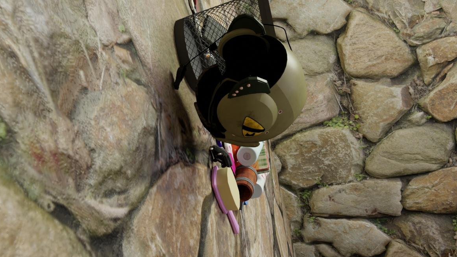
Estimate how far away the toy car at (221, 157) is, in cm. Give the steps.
Edges: (208, 149), (231, 163)
Actual size across the line of sight ≈ 7.0 cm
Size in pixels = √((231 − 208)² + (163 − 149)²) = 27 px
Focal length ≈ 360 px
Distance = focal length × actual size ÷ size in pixels = 360 × 7.0 ÷ 27 = 93.3 cm
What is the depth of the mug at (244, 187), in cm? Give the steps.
Edges: (245, 166), (245, 204)
Actual size across the line of sight ≈ 12.1 cm
Size in pixels = 204 − 166 = 38 px
Distance = focal length × actual size ÷ size in pixels = 360 × 12.1 ÷ 38 = 114.6 cm
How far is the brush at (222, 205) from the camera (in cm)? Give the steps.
Edges: (212, 168), (235, 234)
Actual size across the line of sight ≈ 18.7 cm
Size in pixels = √((235 − 212)² + (234 − 168)²) = 70 px
Distance = focal length × actual size ÷ size in pixels = 360 × 18.7 ÷ 70 = 96.2 cm
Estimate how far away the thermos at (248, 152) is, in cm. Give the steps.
Edges: (236, 153), (260, 153)
Actual size across the line of sight ≈ 7.8 cm
Size in pixels = 260 − 236 = 24 px
Distance = focal length × actual size ÷ size in pixels = 360 × 7.8 ÷ 24 = 117.0 cm
